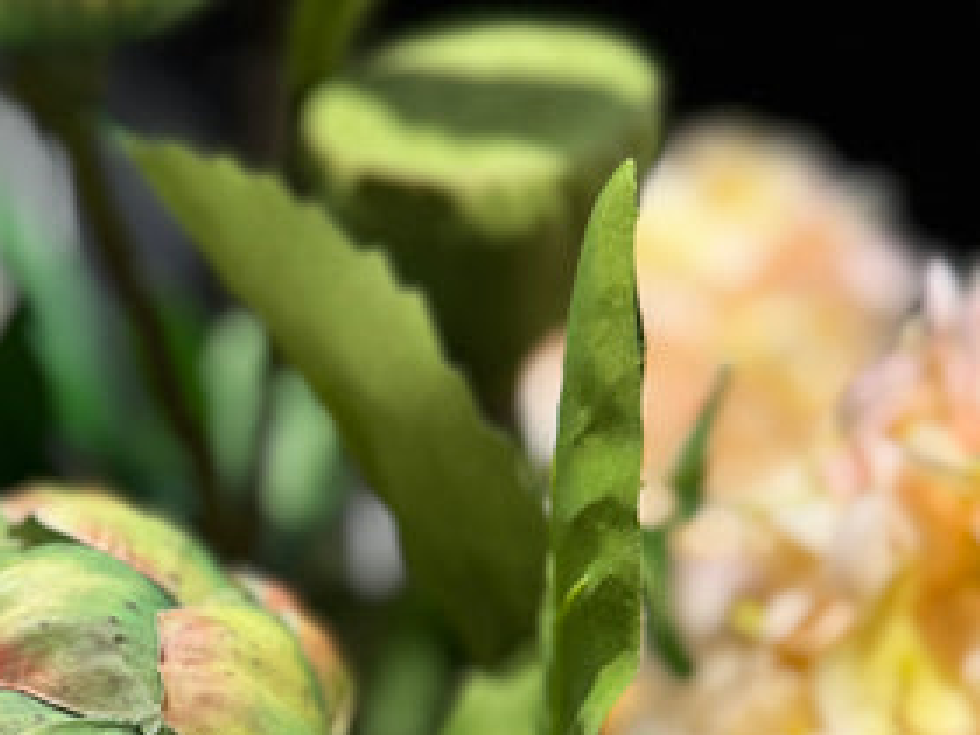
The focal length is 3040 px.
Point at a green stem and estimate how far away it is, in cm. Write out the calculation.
Location: (124, 264)
Opposite edges: (47, 57), (232, 554)
Apparent size = √((232 - 47)² + (554 - 57)²) = 530 px
True size ≈ 7.3 cm
Distance from the camera = focal length · true size / apparent size = 3040 · 7.3 / 530 = 41.9 cm
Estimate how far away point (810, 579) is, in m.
0.39
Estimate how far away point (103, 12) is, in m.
0.38
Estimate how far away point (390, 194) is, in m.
0.39
